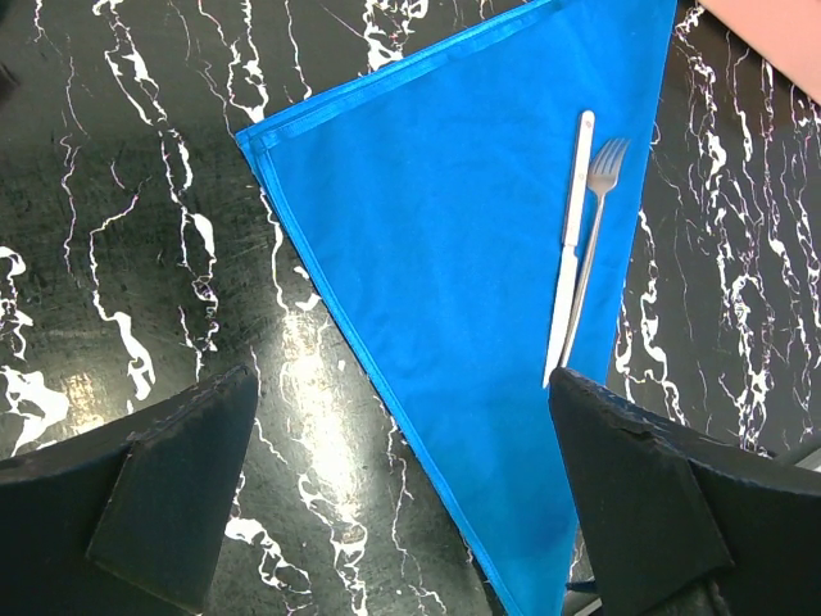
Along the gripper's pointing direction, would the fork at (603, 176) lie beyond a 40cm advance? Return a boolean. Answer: False
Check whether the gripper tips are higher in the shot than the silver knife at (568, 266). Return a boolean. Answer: False
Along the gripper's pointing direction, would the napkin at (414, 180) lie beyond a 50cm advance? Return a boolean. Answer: False
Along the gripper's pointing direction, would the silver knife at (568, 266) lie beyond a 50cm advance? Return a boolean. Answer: False
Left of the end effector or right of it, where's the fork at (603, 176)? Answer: Right
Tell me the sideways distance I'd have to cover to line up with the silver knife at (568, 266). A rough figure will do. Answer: 13cm right
